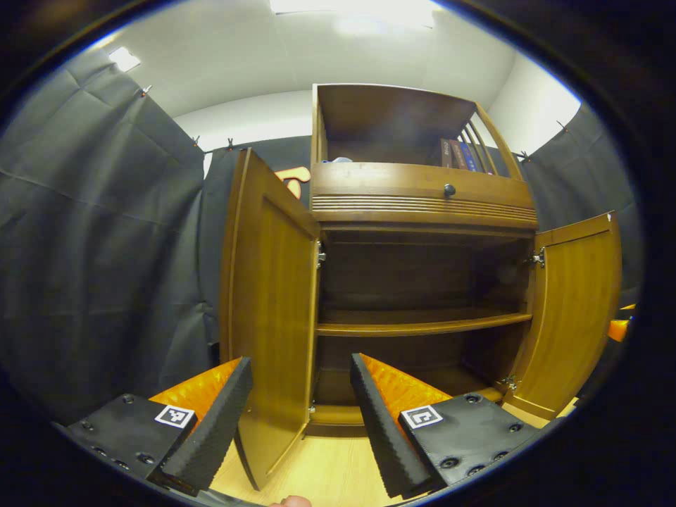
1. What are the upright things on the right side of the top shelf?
Books
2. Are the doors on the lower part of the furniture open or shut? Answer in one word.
Open
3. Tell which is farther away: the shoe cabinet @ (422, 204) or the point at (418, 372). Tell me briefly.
the point at (418, 372)
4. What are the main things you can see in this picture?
Wooden cabinet, books, dark curtains, gripper fingers
